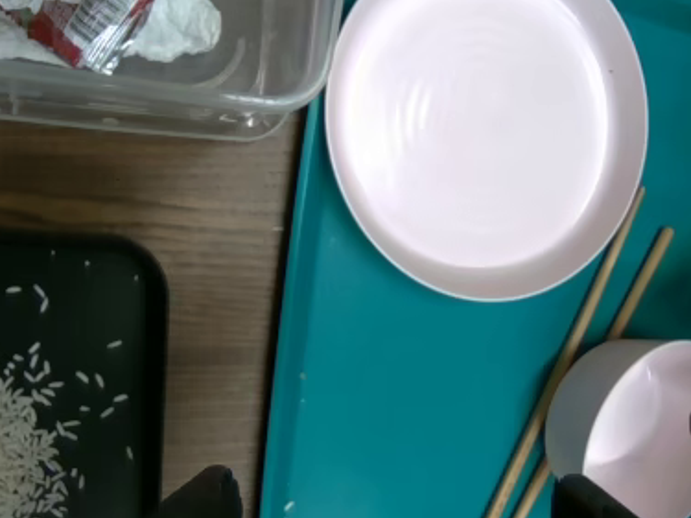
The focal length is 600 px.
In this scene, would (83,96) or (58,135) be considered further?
(58,135)

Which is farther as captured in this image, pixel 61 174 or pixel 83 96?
pixel 61 174

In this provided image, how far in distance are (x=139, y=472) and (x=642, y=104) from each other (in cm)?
33.3

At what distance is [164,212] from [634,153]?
10.12 inches

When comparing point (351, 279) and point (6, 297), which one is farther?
point (351, 279)

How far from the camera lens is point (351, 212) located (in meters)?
0.31

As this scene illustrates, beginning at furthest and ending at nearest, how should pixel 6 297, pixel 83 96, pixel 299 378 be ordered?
pixel 299 378 > pixel 6 297 > pixel 83 96

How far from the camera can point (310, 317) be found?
0.31 meters

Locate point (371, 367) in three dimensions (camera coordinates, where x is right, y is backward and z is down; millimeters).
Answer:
(14, -320, 59)

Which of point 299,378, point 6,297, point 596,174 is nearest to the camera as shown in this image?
point 6,297

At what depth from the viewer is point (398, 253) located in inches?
12.26

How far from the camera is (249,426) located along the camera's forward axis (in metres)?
0.31

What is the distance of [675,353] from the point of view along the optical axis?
0.33 metres

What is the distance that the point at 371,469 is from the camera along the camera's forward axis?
32.5 cm

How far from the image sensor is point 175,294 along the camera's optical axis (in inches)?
11.58

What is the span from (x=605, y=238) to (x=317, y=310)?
0.554 ft

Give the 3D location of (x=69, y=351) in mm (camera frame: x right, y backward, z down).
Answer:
(-124, -281, 42)

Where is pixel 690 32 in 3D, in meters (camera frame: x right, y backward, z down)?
(0.212, -0.354, -0.139)

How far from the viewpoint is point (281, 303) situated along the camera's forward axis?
308 mm

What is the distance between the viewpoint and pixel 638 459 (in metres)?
0.36

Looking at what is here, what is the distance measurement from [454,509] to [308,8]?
27.8cm

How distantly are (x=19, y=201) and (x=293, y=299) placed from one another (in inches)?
5.03

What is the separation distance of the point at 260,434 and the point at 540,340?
16.9cm
